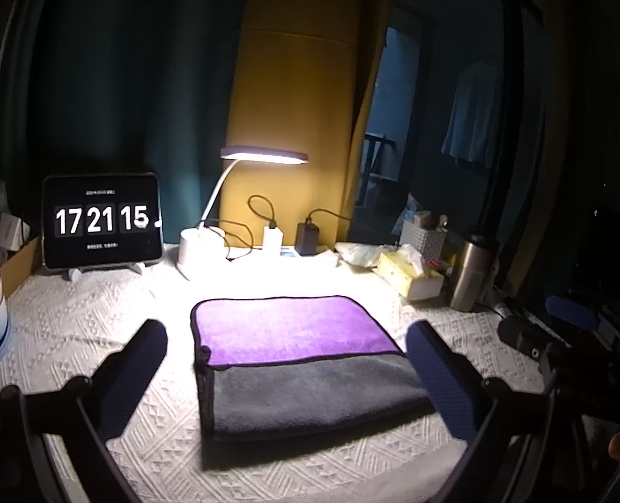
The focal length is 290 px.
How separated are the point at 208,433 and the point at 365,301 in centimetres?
40.0

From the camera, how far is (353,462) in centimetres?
23.9

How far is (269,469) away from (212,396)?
0.099 metres

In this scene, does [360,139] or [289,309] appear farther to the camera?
[360,139]

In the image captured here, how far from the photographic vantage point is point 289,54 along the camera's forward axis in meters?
0.467

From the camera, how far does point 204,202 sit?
1.938 feet

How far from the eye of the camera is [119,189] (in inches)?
18.20

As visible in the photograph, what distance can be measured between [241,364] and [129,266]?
0.318 metres

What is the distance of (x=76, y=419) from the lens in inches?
1.82

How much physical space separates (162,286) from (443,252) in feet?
2.330

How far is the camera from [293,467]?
224 millimetres

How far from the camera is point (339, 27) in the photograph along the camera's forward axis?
45.3cm

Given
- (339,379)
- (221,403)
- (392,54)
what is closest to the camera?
(221,403)

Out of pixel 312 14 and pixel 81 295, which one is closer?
pixel 81 295

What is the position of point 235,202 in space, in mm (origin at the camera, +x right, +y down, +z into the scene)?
(-163, -108, 608)

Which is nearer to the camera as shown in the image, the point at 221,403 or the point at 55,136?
the point at 221,403

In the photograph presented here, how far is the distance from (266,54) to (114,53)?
0.311 meters

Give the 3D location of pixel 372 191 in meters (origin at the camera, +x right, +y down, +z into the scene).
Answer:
(0.571, -0.541, 2.521)

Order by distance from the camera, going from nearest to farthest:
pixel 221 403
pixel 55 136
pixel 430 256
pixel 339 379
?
pixel 221 403 → pixel 339 379 → pixel 55 136 → pixel 430 256

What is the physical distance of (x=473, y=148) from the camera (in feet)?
5.505

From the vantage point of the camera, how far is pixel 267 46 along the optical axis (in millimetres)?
454

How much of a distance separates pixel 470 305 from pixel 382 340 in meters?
0.267

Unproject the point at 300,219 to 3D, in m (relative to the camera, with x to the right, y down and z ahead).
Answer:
(-0.021, -0.074, 0.662)
